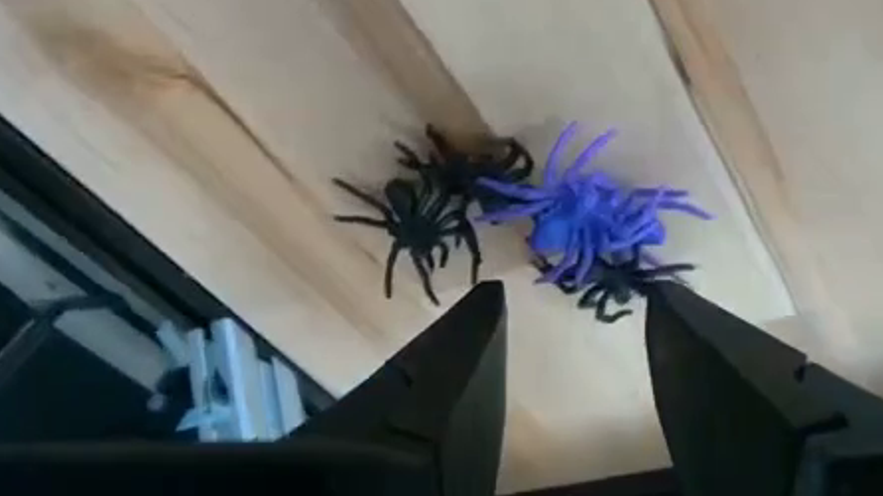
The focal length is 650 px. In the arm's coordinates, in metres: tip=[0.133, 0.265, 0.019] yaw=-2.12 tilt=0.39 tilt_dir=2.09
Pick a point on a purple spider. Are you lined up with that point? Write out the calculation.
Purple spider: at (594, 217)
Where the gripper would land: (600, 227)
Gap right in the image ≈ -0.001 m
Gap up in the image ≈ 0.002 m
Image right, in the arm's axes = (cos(yaw), sin(yaw)) = (cos(-2.12), sin(-2.12)) = (-0.522, -0.853)
Image up, in the arm's axes = (-sin(yaw), cos(yaw)) = (0.853, -0.522)
Move = gap right × image right + gap up × image up = -0.001 × (-0.522, -0.853) + 0.002 × (0.853, -0.522) = (0.002, 0.000) m
New position = tip + move = (0.133, 0.265) + (0.002, 0.000) = (0.135, 0.265) m
Distance to move = √(0.002² + 0.000²) = 0.002 m
Lined up (within 0.02 m)? 0.002 < 0.02, so yes
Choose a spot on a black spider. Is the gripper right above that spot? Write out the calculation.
Black spider: at (417, 223)
Where the gripper would land: (600, 227)
Gap right in the image ≈ -0.038 m
Gap up in the image ≈ -0.008 m
Image right, in the arm's axes = (cos(yaw), sin(yaw)) = (cos(-2.12), sin(-2.12)) = (-0.522, -0.853)
Image up, in the arm's axes = (-sin(yaw), cos(yaw)) = (0.853, -0.522)
Move = gap right × image right + gap up × image up = -0.038 × (-0.522, -0.853) + (-0.008) × (0.853, -0.522) = (0.013, 0.037) m
New position = tip + move = (0.133, 0.265) + (0.013, 0.037) = (0.146, 0.302) m
Distance to move = √(0.013² + 0.037²) = 0.039 m
Lined up (within 0.02 m)? 0.039 ≥ 0.02, so no
